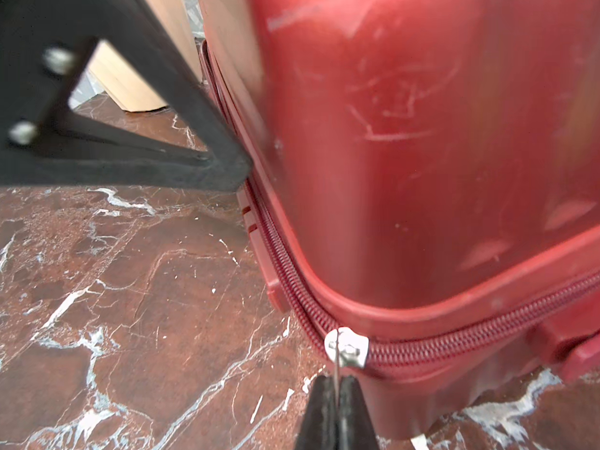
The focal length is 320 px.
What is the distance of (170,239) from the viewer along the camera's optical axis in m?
0.357

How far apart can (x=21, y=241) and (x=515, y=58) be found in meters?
0.500

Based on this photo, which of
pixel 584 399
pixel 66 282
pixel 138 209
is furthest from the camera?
pixel 138 209

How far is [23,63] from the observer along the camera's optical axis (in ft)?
0.273

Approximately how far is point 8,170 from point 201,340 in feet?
0.670

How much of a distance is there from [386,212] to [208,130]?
0.239ft

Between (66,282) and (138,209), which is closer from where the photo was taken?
(66,282)

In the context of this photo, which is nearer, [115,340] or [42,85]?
[42,85]

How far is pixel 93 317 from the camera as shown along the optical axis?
313 mm

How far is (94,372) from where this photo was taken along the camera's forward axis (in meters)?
0.278

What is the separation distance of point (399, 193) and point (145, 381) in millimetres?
267

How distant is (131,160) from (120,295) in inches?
9.91

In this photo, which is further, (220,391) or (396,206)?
(220,391)

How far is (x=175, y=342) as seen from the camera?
0.279 metres

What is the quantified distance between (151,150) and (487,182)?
107 mm

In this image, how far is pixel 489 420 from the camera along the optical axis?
19.5cm

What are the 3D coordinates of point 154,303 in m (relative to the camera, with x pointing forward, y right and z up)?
(0.308, -0.127, -0.064)

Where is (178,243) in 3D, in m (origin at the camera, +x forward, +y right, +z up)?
(0.351, -0.122, -0.017)

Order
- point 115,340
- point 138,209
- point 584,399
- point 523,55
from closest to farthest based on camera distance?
point 523,55 < point 584,399 < point 115,340 < point 138,209

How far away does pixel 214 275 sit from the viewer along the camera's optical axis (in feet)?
1.030

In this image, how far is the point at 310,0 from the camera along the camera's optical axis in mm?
49

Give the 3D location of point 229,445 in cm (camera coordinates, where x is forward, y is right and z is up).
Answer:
(22.2, -4.3, -13.1)

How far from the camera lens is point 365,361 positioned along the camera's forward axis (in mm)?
94
